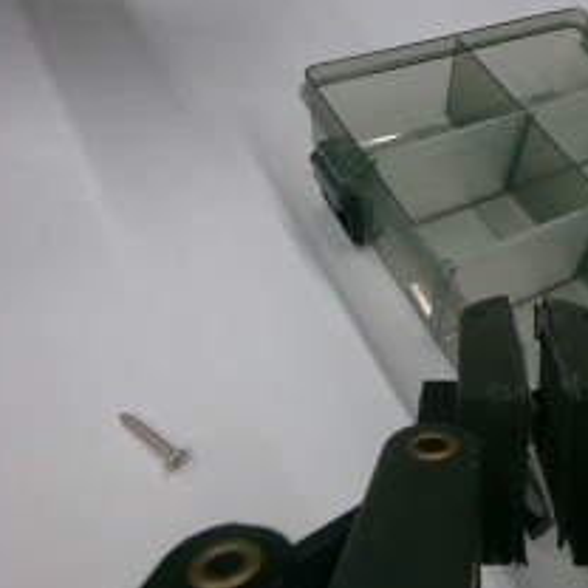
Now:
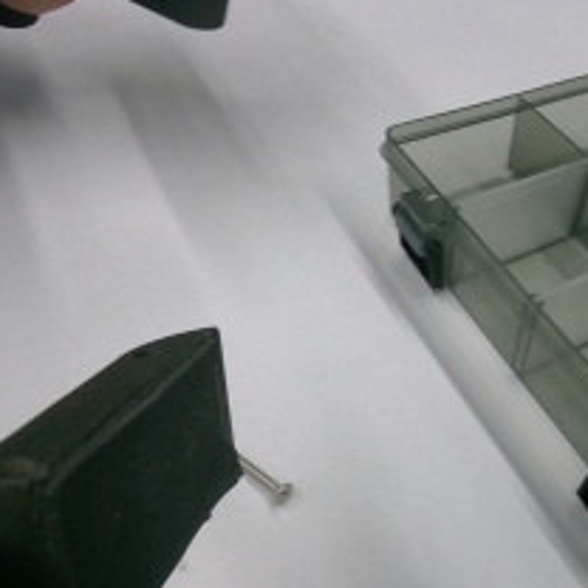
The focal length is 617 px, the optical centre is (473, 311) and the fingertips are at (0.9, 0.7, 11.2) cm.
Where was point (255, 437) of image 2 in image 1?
[153, 399]
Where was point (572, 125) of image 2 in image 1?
[516, 70]
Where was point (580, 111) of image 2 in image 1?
[526, 55]
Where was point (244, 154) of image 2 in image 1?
[164, 83]
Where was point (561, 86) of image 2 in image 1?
[505, 26]
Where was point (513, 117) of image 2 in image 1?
[450, 59]
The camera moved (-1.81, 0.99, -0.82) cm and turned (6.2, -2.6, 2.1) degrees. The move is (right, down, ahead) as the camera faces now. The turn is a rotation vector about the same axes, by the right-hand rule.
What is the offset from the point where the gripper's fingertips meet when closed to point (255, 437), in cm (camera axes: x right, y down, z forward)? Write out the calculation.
In image 1: (153, 399)
Lens distortion: small
With the camera's turn undone = (153, 399) rotated by (-6.2, 2.6, -2.1) degrees = (186, 477)
Parallax in x = 186 - 255 = -69 px
Pixels from centre = 186 - 473 = -287 px
Depth = (focal length * move right - pixels from centre * move ahead) / parallax = (617 * (-1.81) - (-287) * (-0.82)) / (-69) = (-1116.77 - 235.34) / (-69) = -1352.11 / (-69) = 19.6 cm
Right of the camera = (x - centre x) * depth / focal length = (255 - 473) * 19.6 / 617 = -6.9 cm
Down from the camera = (y - centre y) * depth / focal length = (437 - 311) * 19.6 / 617 = 4.0 cm
From the fingertips = (right, down, depth) - fingertips = (-6.9, 4.0, 19.6) - (0.9, 0.7, 11.2) = (-7.8, 3.3, 8.4) cm
Between the fingers? no
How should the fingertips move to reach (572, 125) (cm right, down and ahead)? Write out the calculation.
In image 1: (516, 70)
Lens distortion: small
With the camera's turn undone = (516, 70) rotated by (-6.2, 2.6, -2.1) degrees = (535, 142)
Parallax in x = 535 - 572 = -37 px
Pixels from centre = 535 - 473 = 62 px
Depth = (focal length * move right - pixels from centre * move ahead) / parallax = (617 * (-1.81) - 62 * (-0.82)) / (-37) = (-1116.77 - (-50.84)) / (-37) = -1065.93 / (-37) = 28.8 cm
Right of the camera = (x - centre x) * depth / focal length = (572 - 473) * 28.8 / 617 = 4.6 cm
Down from the camera = (y - centre y) * depth / focal length = (125 - 311) * 28.8 / 617 = -8.7 cm
From the fingertips = (right, down, depth) - fingertips = (4.6, -8.7, 28.8) - (0.9, 0.7, 11.2) = (3.7, -9.4, 17.6) cm
Between the fingers? no
